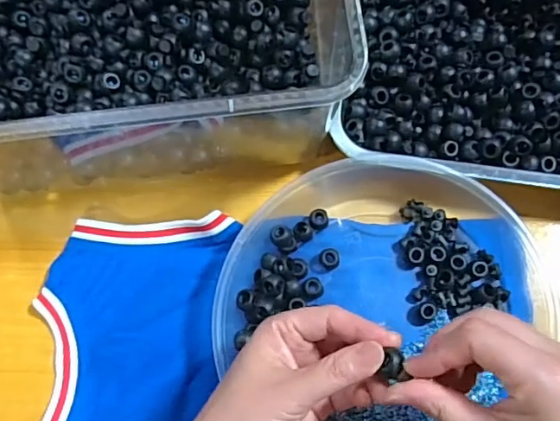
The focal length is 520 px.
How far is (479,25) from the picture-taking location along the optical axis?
44.2 cm

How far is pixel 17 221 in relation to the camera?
429mm

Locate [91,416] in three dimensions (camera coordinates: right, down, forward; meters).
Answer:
(-0.134, 0.149, 0.372)

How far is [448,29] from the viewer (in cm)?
44.0

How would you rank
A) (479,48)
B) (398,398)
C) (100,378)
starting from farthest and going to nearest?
(479,48)
(100,378)
(398,398)

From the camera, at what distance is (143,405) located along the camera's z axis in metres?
0.370

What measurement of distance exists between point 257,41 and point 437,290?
0.758 feet

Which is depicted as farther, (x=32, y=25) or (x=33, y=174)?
(x=32, y=25)

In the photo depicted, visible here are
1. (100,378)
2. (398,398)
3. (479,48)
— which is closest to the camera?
(398,398)

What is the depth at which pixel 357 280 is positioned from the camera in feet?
1.275

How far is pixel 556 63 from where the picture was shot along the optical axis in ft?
1.300

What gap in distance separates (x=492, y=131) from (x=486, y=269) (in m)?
0.106

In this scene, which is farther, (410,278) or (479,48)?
(479,48)

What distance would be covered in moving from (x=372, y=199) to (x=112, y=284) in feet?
0.683

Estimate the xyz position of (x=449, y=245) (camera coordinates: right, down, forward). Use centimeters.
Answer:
(13.1, 2.8, 38.5)

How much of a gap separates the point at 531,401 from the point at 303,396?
10.9cm

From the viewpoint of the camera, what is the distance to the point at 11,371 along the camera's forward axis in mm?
390

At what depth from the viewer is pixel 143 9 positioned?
425 millimetres

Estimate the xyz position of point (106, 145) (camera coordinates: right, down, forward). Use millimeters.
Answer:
(-128, -46, 413)

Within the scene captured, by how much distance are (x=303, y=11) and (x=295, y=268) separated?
0.623ft

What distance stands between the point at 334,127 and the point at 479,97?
11.9 centimetres

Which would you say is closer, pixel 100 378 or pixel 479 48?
pixel 100 378

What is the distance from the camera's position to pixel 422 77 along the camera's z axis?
0.404 metres
